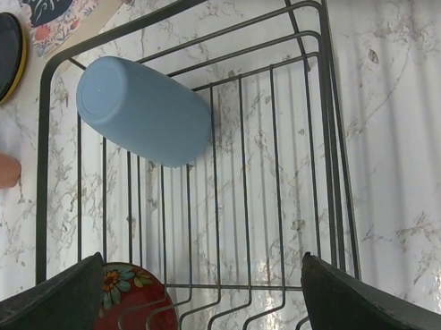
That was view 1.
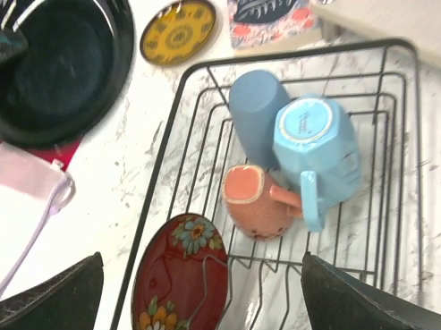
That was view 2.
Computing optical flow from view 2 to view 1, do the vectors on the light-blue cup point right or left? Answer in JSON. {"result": "left"}
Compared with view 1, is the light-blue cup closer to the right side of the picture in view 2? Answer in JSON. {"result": "yes"}
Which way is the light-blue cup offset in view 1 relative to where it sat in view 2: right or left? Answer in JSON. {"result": "left"}
